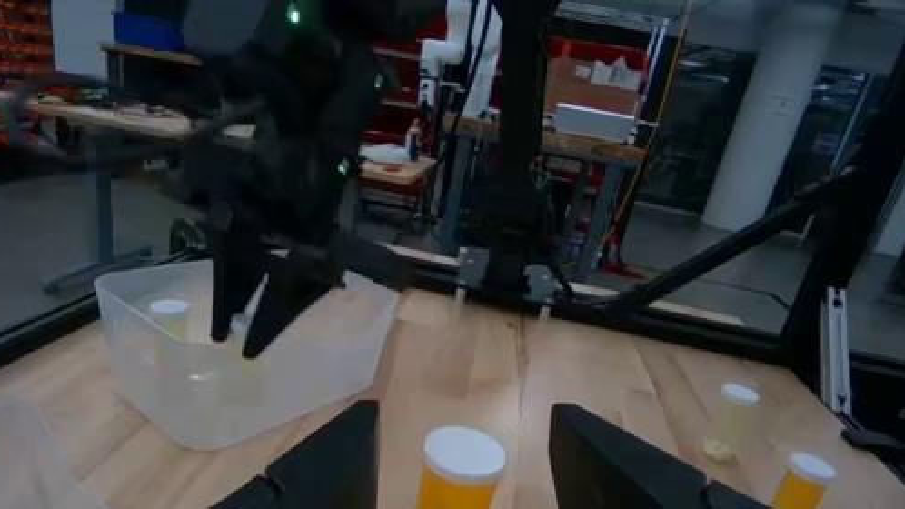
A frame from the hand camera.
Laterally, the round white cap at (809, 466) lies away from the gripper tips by 24.7 cm to the right.
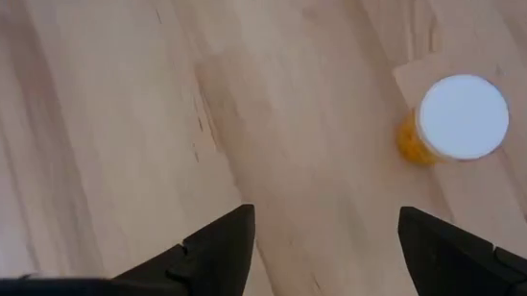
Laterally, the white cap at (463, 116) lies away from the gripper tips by 7.4 cm to the right.
